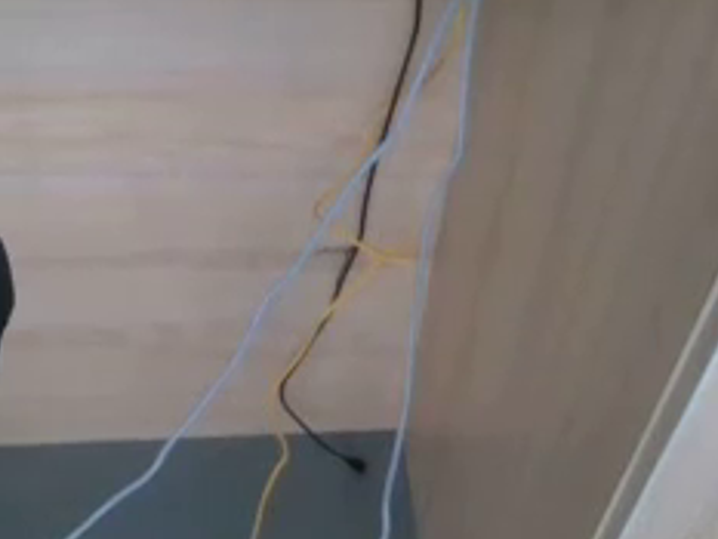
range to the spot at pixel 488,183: 0.88 m.
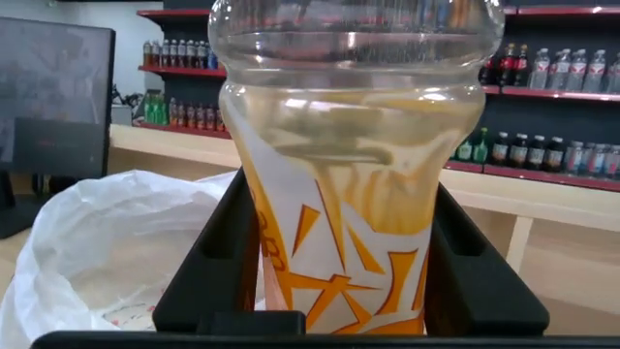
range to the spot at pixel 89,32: 0.59 m.
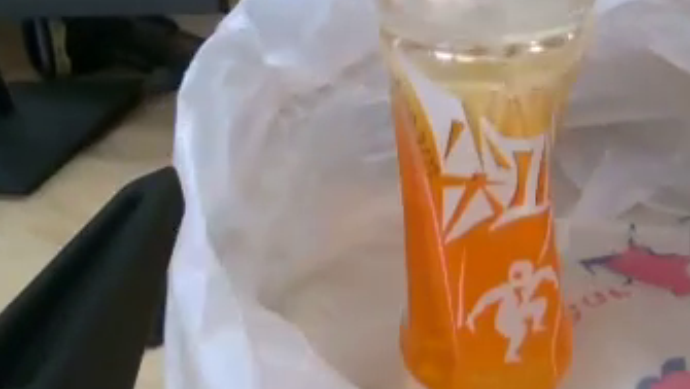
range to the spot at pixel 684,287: 0.31 m.
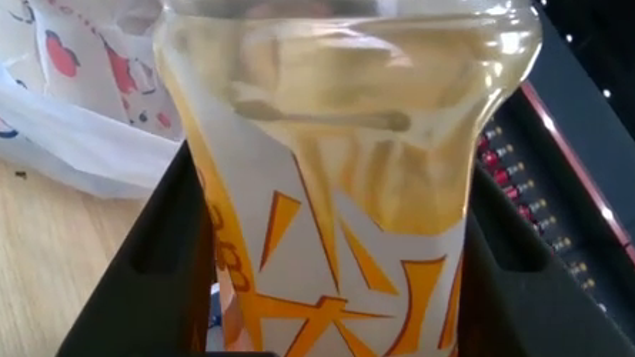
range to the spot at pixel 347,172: 0.08 m.
